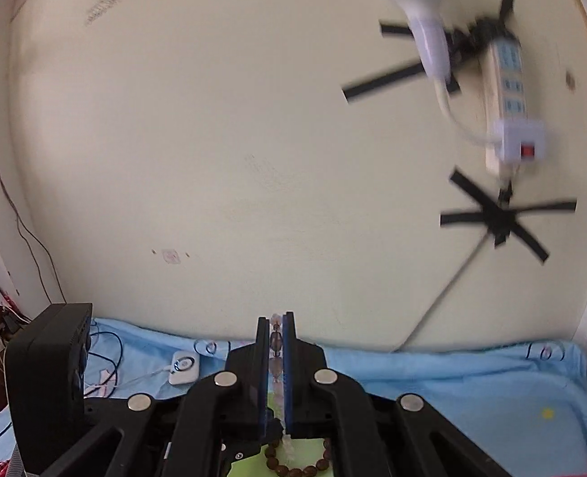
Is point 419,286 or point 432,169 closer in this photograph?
point 432,169

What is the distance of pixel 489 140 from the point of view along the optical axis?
0.668 ft

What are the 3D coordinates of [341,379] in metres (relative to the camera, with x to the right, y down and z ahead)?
(0.015, 0.043, 0.077)

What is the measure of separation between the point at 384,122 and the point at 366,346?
0.328m

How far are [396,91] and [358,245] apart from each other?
19.7 centimetres

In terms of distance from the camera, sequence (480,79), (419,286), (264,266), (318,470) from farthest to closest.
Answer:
(264,266), (419,286), (318,470), (480,79)

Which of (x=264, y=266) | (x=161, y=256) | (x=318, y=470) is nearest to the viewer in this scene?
(x=318, y=470)

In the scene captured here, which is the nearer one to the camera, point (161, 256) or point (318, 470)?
point (318, 470)

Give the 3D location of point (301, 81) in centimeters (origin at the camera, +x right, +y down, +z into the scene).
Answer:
(1.2, -18.5, 28.9)

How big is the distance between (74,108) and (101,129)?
4.43 inches

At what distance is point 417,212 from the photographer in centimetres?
31.4

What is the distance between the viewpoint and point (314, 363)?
0.090 metres

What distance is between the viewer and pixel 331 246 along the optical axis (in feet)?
1.188

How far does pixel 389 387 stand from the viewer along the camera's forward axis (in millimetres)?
359

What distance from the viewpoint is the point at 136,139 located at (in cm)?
37.3

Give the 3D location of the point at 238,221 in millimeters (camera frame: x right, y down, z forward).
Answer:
(-77, -25, 384)

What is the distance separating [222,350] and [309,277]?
0.694 feet

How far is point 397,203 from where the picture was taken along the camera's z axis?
31.7 centimetres

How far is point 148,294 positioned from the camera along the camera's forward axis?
50.3 cm

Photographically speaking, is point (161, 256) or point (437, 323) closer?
point (437, 323)

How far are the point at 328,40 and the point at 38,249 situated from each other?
899 mm

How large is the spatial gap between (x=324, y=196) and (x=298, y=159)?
0.180 ft

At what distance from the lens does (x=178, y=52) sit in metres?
0.301
